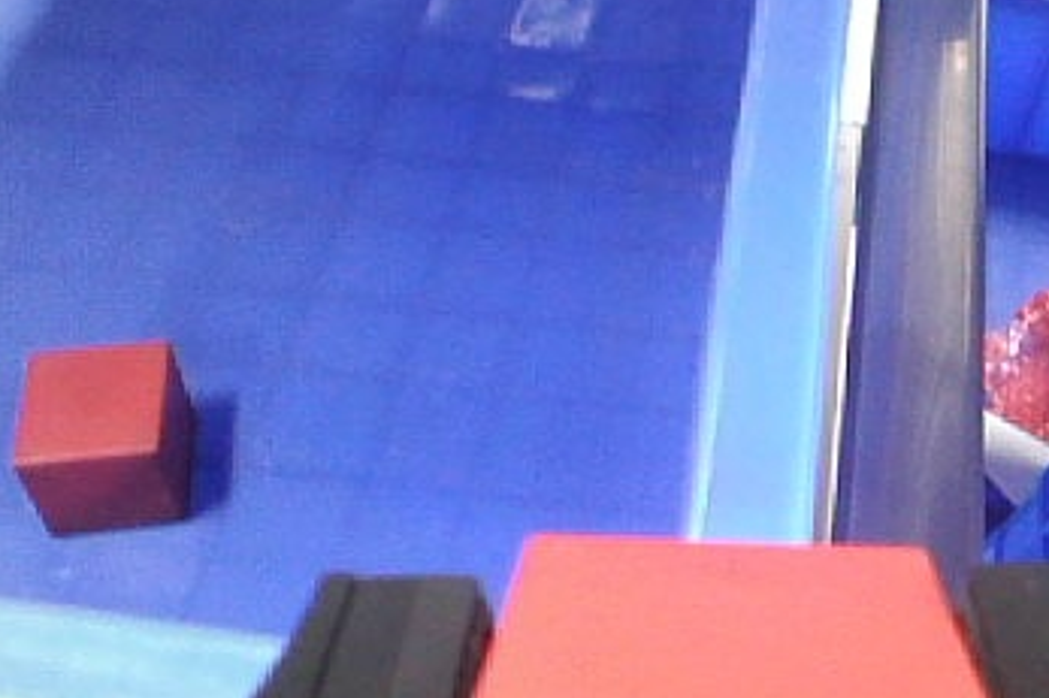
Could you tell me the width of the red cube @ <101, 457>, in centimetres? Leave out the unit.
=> 4.3
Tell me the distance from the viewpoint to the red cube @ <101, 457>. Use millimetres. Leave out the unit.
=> 374
